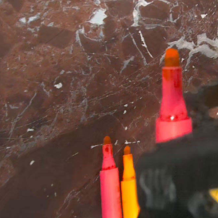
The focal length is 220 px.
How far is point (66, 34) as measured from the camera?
0.239 metres

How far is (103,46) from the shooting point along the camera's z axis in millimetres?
234

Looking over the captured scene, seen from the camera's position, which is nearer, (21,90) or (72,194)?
(72,194)

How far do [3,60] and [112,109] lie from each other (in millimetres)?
108

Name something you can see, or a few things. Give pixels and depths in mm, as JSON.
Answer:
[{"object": "pinkish-red pen", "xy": [172, 103], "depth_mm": 83}, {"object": "uncapped orange pen", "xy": [129, 192], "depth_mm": 195}]

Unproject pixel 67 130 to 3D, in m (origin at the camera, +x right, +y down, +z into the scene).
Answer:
(-0.032, 0.017, 0.221)

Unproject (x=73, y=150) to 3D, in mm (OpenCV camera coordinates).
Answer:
(-27, 32, 217)

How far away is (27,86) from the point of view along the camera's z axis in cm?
23.2

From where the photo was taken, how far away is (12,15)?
9.70 inches

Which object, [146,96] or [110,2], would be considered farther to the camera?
[110,2]

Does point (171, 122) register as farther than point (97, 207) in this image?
No

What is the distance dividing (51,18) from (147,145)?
0.153 m

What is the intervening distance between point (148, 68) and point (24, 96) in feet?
0.375

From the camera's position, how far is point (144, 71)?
225 millimetres

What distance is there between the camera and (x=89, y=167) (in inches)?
8.41

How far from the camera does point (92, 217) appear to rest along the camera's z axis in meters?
0.206

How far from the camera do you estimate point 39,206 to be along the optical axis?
0.695ft
